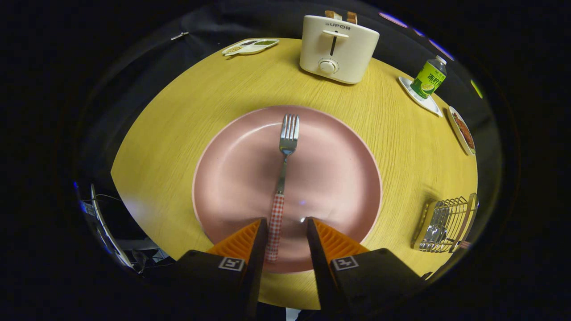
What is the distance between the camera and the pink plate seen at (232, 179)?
6.1 inches
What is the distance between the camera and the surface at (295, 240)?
5.3 inches
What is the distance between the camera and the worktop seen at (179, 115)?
7.8 inches
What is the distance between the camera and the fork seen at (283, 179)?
6.1 inches
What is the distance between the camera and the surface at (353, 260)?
2.5 inches
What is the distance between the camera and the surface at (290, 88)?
8.5 inches
